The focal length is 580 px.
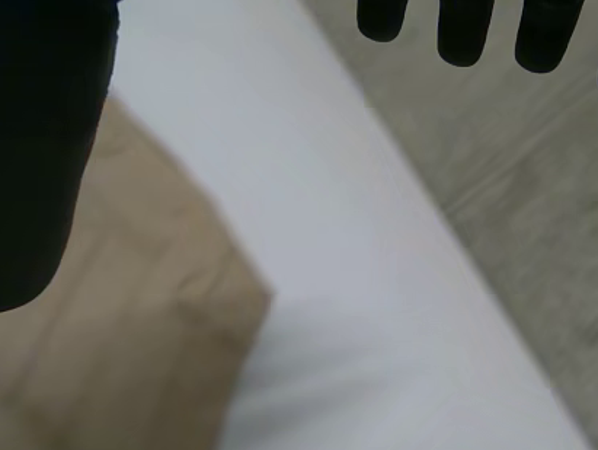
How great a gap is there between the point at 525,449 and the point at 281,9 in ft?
1.965

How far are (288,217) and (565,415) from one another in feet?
1.235

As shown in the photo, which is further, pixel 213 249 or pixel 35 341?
pixel 213 249

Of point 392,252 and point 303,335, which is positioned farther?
point 392,252

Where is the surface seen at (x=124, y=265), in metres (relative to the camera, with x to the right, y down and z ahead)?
(-0.096, 0.023, 0.328)

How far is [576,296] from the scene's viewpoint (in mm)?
586

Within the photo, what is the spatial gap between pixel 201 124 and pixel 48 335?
24.1cm

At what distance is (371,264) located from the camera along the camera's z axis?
1.663ft

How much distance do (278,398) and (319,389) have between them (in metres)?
0.036

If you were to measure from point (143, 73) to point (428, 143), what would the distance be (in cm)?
37.0

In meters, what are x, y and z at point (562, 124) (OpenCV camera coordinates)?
(0.284, -0.109, 0.600)

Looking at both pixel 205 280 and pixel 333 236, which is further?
pixel 333 236

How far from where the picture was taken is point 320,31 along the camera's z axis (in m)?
0.816

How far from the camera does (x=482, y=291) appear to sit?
0.629 metres

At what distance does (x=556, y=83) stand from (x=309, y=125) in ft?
0.891

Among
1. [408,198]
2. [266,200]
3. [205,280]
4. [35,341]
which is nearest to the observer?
[35,341]

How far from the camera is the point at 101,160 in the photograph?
0.366 metres

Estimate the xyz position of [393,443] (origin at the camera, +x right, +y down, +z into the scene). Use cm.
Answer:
(6.4, 14.8, 37.6)

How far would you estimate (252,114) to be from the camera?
21.24 inches

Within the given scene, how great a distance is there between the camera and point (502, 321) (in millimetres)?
616

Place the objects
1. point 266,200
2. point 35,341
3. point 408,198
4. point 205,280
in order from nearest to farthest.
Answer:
point 35,341
point 205,280
point 266,200
point 408,198

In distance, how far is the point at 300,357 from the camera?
37.4 centimetres

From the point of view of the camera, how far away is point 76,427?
0.847ft
